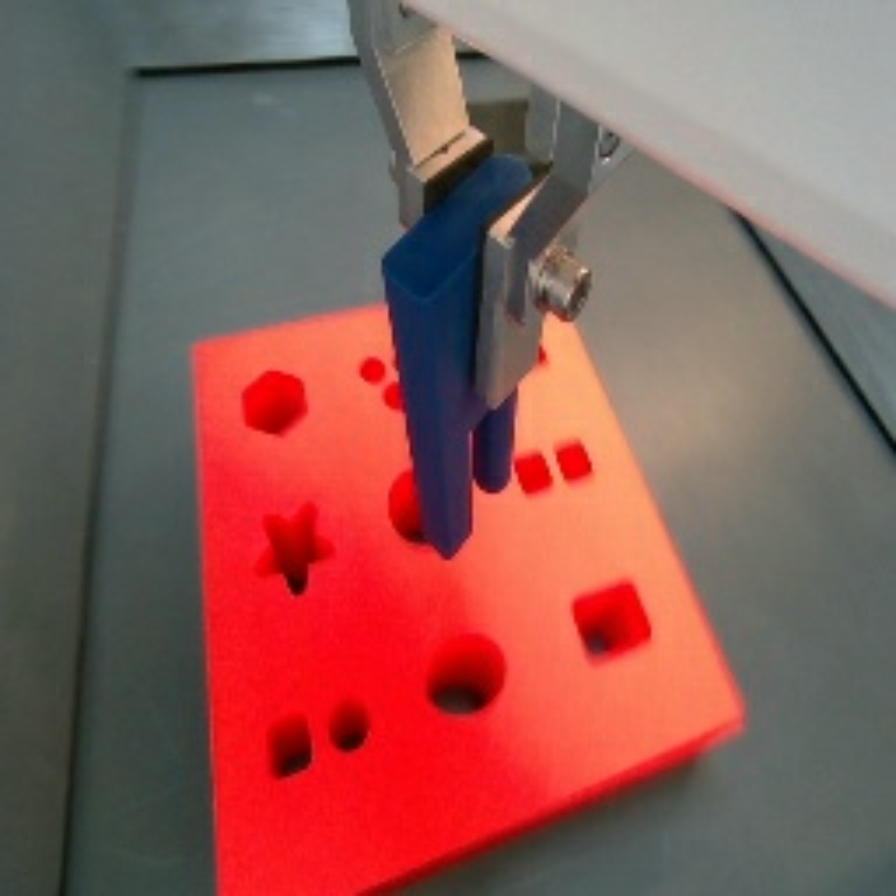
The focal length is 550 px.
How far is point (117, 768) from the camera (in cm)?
26.1
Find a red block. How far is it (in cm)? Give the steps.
Pixel: (614, 719)
Endpoints: (203, 609), (689, 582)
Span in the image = √((689 − 203)² + (609 − 582)²) = 487 px
Actual span ≈ 23.4 cm
Distance = focal length × actual span ÷ span in the image = 550 × 23.4 ÷ 487 = 26.4 cm
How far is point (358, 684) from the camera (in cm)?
24.0
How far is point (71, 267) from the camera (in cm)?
36.8
